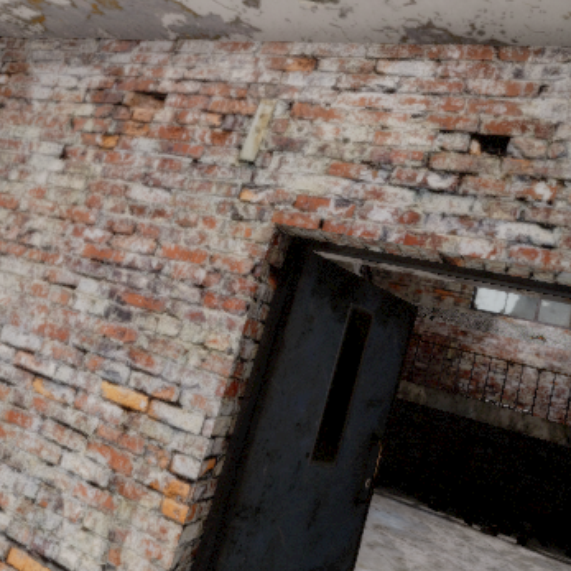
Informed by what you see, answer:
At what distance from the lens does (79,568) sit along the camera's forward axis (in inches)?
98.9

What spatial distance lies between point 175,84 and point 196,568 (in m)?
2.52

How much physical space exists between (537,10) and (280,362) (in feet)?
6.41

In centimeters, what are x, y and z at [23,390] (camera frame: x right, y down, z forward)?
(-137, 55, 291)

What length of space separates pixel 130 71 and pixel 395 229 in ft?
6.49

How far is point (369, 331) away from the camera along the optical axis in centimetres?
321

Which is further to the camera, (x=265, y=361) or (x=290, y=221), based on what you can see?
(x=265, y=361)

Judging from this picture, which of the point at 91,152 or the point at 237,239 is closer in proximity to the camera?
the point at 237,239

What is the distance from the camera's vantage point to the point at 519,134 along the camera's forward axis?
2.17m

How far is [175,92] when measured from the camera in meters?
3.01

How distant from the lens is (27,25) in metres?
3.51

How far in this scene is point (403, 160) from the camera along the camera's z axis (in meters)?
2.35

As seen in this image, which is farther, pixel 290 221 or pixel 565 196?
pixel 290 221

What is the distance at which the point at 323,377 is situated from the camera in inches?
116

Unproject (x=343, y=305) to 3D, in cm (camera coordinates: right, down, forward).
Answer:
(34, 11, 301)

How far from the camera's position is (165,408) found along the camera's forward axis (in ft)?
8.32

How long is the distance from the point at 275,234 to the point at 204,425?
0.94m

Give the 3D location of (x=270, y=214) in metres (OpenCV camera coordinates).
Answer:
(-0.06, -0.35, 2.56)

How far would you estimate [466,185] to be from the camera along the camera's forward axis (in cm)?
221

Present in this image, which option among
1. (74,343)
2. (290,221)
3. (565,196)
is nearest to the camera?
(565,196)

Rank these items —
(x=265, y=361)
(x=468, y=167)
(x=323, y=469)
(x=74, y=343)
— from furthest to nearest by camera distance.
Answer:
(x=323, y=469)
(x=74, y=343)
(x=265, y=361)
(x=468, y=167)

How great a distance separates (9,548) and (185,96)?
97.6 inches

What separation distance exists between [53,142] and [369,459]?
9.13ft
